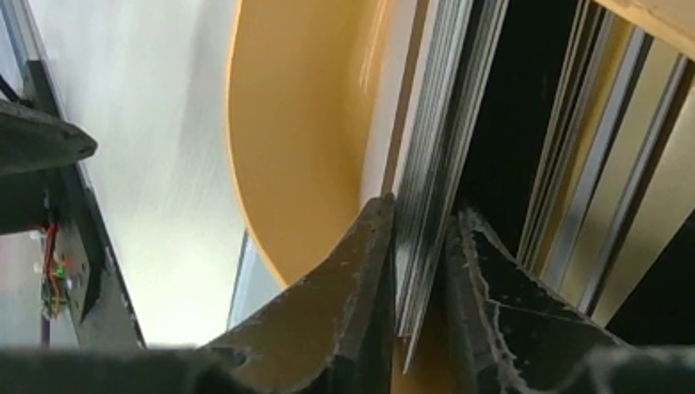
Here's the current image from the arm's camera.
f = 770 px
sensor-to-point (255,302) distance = 28.5cm
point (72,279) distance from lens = 53.9cm
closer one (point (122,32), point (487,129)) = Point (487,129)
